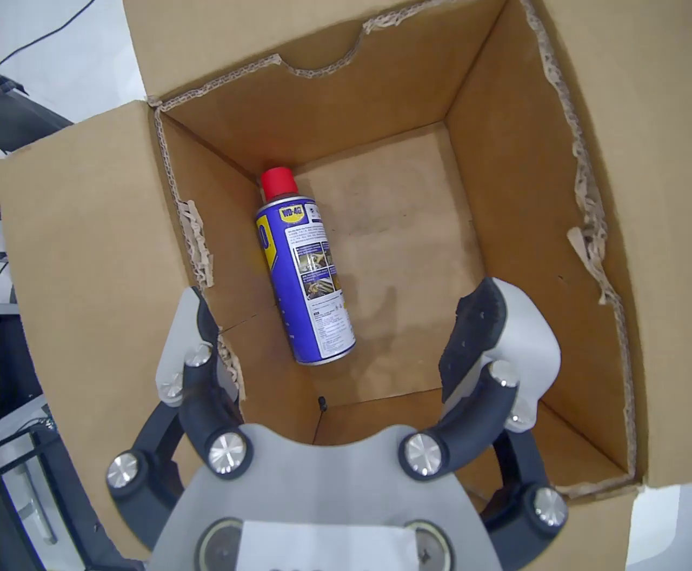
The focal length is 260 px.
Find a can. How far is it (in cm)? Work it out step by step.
Position in the image: (307, 281)
Edge pixels: (273, 168), (327, 362)
Apparent size = sqrt((327 - 273)^2 + (362 - 168)^2) = 201 px
Real size: about 19.2 cm
Depth = focal length * real size / apparent size = 260 * 19.2 / 201 = 24.8 cm
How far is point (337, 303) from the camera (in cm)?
24.6
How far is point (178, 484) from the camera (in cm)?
7.1
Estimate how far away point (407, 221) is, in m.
0.283
